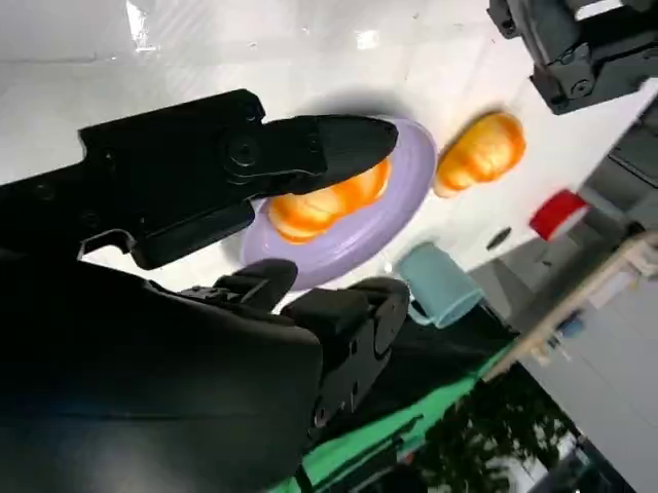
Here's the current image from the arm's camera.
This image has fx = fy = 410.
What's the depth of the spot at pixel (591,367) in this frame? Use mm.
Around 1879 mm
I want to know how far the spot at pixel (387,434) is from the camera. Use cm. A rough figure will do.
Around 103 cm
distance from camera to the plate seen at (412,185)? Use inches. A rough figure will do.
Around 15 in
